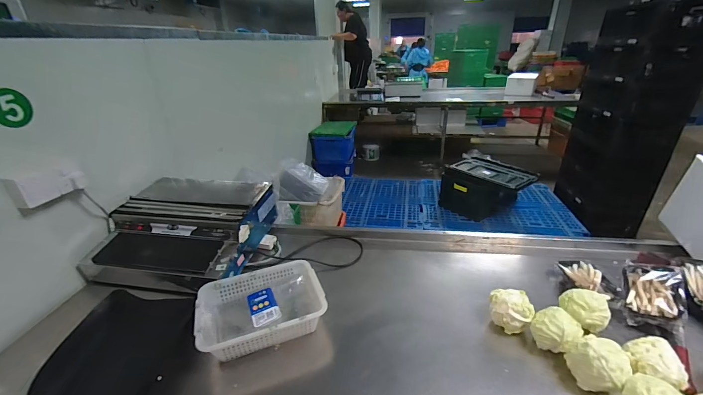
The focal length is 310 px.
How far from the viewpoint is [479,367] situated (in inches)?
27.76

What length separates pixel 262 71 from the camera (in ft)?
6.007

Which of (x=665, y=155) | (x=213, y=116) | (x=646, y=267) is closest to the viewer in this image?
(x=646, y=267)

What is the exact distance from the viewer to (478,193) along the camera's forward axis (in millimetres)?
2433

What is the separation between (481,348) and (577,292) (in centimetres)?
27.9

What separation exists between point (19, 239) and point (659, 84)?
3.016m

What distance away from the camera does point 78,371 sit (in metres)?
0.692

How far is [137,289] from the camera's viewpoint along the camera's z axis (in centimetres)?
96.1

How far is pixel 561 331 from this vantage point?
708 mm

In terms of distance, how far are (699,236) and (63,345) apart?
1.808 metres

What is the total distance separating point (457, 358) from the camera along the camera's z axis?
0.714 metres

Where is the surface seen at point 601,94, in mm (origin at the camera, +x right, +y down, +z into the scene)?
(1779, -731, 2222)

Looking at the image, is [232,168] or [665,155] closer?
[232,168]

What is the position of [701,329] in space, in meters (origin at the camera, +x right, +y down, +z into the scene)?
(0.899, 0.338, 0.803)

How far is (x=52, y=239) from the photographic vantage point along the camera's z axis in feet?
2.923

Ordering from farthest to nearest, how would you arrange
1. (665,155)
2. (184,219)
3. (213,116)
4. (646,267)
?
1. (665,155)
2. (213,116)
3. (184,219)
4. (646,267)

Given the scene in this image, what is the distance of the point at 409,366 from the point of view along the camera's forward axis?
0.689 meters

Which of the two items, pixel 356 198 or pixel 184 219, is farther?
pixel 356 198

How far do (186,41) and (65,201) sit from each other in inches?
34.28

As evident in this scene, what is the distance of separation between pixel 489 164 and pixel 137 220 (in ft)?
8.253

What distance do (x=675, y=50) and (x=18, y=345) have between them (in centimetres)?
310.5

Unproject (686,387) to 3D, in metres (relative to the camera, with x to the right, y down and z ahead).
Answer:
(0.646, 0.367, 0.603)
